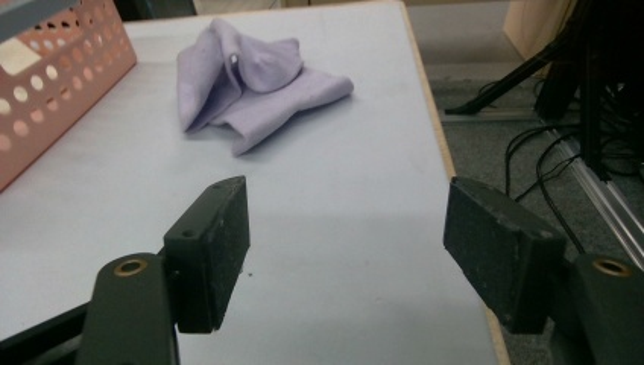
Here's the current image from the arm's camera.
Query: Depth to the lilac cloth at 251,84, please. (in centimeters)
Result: approximately 22.2 centimeters
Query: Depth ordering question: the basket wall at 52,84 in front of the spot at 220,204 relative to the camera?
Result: no
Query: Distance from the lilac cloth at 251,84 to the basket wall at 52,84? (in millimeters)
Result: approximately 143 millimeters
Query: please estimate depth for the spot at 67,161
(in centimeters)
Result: approximately 21.8 centimeters
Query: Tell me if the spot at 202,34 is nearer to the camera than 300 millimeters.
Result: yes
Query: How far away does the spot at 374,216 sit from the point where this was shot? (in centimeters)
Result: approximately 15.7 centimeters
